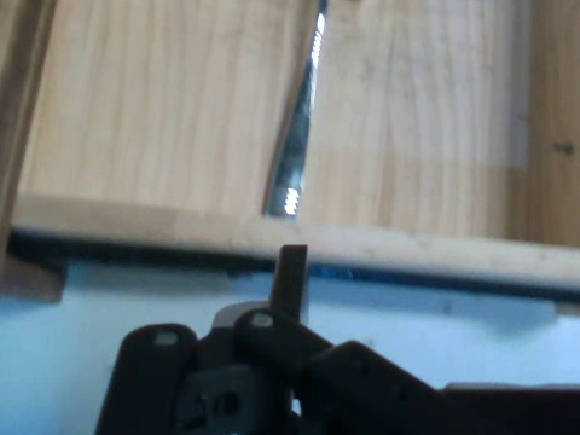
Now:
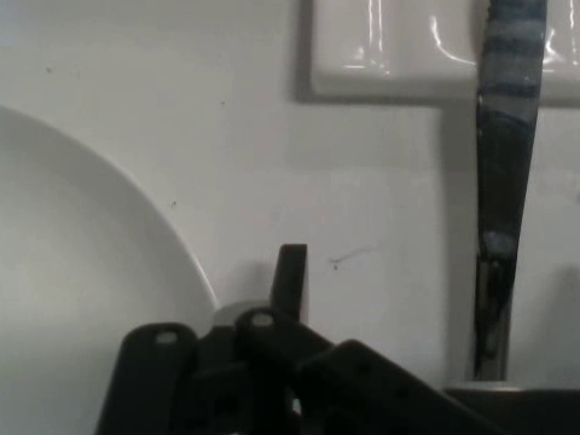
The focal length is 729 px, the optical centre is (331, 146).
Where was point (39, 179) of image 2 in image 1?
out of view
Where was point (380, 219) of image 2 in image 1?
out of view
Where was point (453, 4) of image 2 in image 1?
out of view
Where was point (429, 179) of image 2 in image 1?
out of view
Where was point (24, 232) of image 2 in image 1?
out of view
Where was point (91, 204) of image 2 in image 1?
out of view
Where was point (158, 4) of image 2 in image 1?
out of view
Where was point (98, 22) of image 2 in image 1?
out of view
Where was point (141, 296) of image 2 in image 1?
out of view
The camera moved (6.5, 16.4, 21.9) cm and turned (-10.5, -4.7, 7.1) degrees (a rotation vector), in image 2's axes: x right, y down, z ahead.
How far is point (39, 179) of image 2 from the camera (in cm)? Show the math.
Match in image 1: out of view, so can't triangulate
Depth ~ 20.7 cm
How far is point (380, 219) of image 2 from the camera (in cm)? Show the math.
Match in image 1: out of view, so can't triangulate
Depth ~ 22.3 cm
